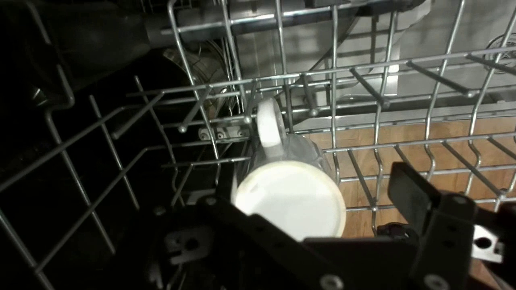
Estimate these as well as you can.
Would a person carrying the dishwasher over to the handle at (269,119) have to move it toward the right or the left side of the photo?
Left
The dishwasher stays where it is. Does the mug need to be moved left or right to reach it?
Right
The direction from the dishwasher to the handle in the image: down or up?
Down
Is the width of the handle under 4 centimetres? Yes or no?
Yes
